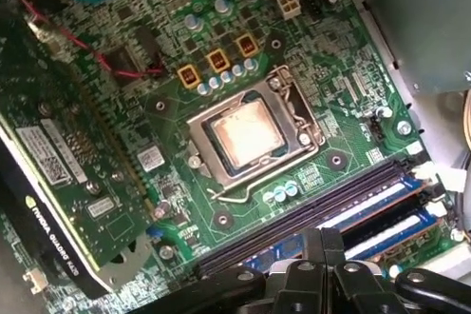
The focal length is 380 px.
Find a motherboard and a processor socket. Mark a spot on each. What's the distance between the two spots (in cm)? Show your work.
Motherboard: pixel (205, 107), depth ≈ 21.4 cm
Processor socket: pixel (262, 130), depth ≈ 21.2 cm
Offset across the image ≈ 3.5 cm
Depth offset = 21.4 − 21.2 = 0.2 cm
Distance = √(offset across the image² + depth offset²) = √(3.5² + 0.2²) = 3.5 cm
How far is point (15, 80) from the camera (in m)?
0.159
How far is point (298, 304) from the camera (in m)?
0.095
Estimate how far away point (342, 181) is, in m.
0.219
